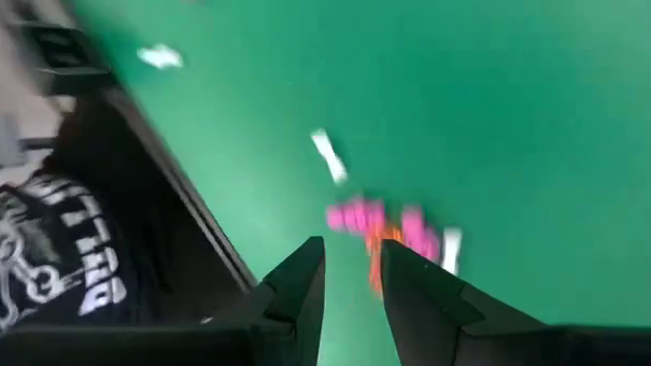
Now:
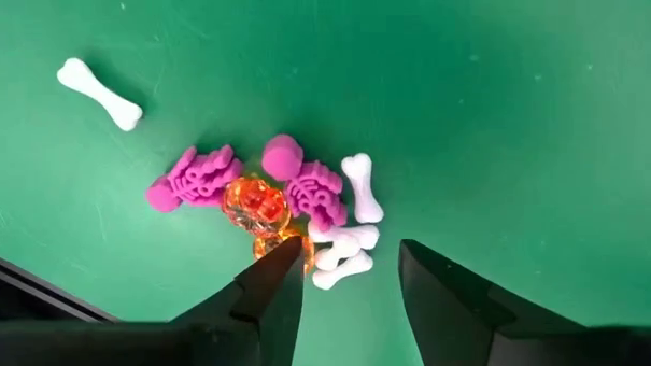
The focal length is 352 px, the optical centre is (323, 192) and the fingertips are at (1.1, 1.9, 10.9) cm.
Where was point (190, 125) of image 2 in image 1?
[367, 185]
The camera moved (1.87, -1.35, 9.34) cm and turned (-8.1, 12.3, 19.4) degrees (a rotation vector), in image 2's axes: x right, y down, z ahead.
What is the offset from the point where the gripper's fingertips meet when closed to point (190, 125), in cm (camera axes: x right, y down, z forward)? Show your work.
In image 1: (367, 185)
Lens distortion: small
Without the rotation = (367, 185) rotated by (8.1, -12.3, -19.4) degrees = (279, 134)
Shift in x = 279 − 190 = 89 px
Pixels from centre = 279 − 323 = -44 px
Depth = (focal length × move right − pixels from centre × move ahead) / shift = (352 × 1.87 − (-44) × 9.34) / 89 = (658.24 − (-410.96)) / 89 = 1069.2 / 89 = 12.0 cm
Right of the camera = (x − centre x) × depth / focal length = (190 − 323) × 12.0 / 352 = -4.5 cm
Down from the camera = (y − centre y) × depth / focal length = (125 − 192) × 12.0 / 352 = -2.3 cm
From the fingertips = (right, down, depth) − fingertips = (-4.5, -2.3, 12.0) − (1.1, 1.9, 10.9) = (-5.6, -4.2, 1.1) cm
Would the fingertips close on that exact spot? no
